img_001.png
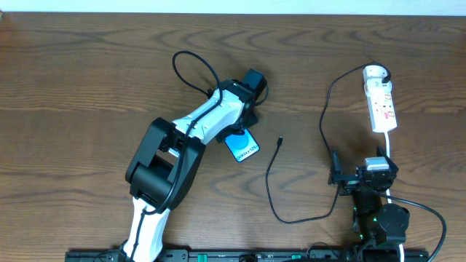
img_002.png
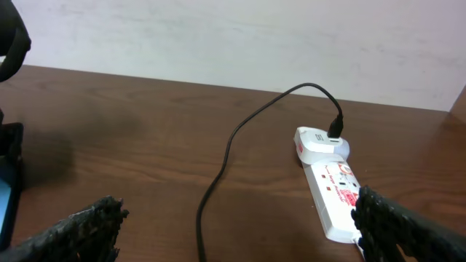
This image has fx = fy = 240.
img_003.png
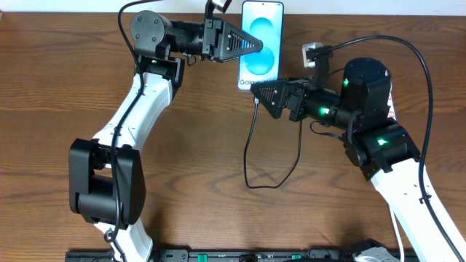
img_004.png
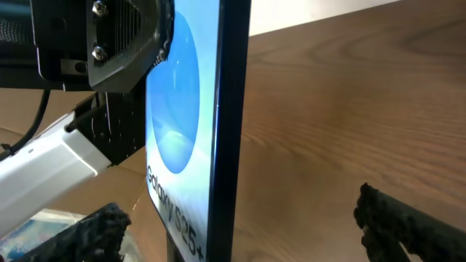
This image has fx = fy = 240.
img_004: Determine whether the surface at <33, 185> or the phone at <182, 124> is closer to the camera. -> The closer one is the phone at <182, 124>.
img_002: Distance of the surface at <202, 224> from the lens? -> It's about 26.7 centimetres away.
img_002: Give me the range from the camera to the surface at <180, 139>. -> It's roughly 39.9 centimetres from the lens.
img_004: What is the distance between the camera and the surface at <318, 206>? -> It's about 39.9 centimetres away.
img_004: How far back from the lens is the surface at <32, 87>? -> It's about 19.5 centimetres away.
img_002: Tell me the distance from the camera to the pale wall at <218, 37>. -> I'd say 53.1 centimetres.
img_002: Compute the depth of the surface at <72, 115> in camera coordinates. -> It's 43.3 centimetres away.
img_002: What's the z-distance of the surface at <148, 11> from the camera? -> Close to 51.2 centimetres.
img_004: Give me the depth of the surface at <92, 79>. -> Close to 12.2 centimetres.
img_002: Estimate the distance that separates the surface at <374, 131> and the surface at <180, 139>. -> Around 39.0 centimetres.
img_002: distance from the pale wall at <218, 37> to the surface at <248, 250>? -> Close to 44.3 centimetres.
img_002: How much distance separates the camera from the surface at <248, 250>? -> Around 24.7 centimetres.
